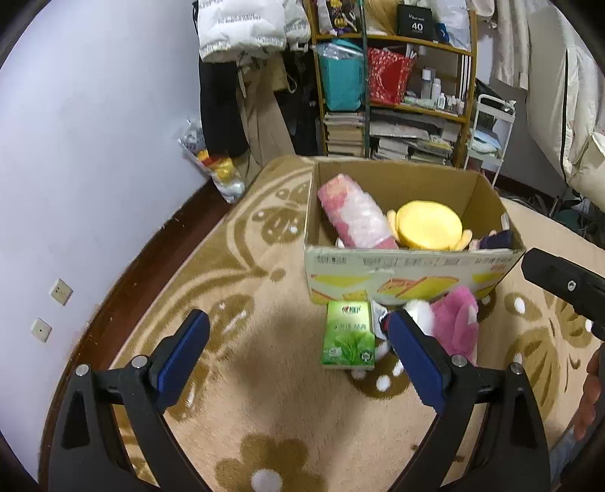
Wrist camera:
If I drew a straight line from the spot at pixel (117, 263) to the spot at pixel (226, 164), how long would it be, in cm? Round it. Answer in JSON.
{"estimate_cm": 69}
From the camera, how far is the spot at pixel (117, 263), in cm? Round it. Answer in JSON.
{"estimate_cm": 81}
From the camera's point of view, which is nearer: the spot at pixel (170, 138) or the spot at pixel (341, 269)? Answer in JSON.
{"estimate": "spot at pixel (341, 269)"}
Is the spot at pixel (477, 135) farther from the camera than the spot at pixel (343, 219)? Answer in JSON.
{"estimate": true}
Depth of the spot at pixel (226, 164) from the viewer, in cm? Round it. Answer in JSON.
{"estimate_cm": 101}
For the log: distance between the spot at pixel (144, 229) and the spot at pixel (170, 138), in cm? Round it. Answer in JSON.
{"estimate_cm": 44}
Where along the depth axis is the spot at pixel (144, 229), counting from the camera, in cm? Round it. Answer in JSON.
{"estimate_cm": 91}
